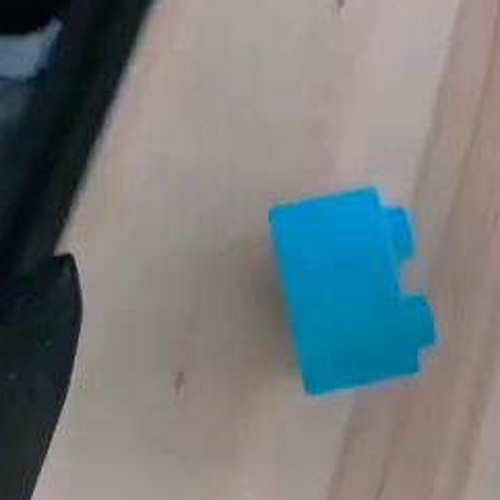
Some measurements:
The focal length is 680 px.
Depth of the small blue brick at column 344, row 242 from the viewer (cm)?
~11.5 cm
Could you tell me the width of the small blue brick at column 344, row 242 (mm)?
~20 mm
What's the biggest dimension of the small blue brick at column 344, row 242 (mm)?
~32 mm
